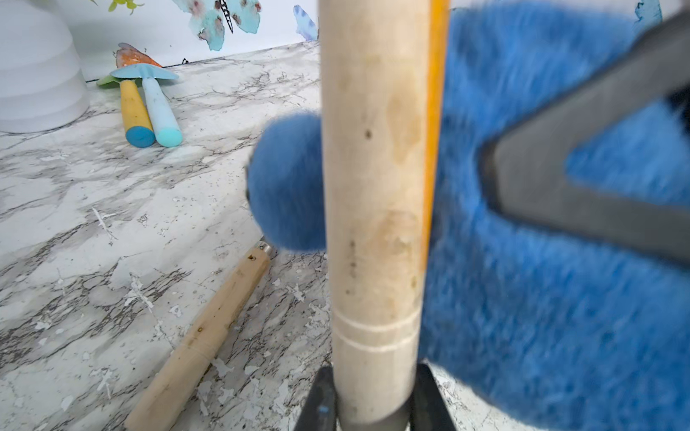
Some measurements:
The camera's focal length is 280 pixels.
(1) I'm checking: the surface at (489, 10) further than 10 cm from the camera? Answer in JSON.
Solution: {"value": false}
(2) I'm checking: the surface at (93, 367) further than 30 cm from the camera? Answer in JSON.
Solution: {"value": false}
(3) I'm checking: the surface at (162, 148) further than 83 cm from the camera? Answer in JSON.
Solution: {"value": false}
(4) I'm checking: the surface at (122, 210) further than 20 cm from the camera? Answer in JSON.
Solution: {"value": true}
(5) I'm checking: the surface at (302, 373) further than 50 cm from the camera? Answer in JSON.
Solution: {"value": false}
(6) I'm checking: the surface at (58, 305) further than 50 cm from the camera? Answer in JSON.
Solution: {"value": false}
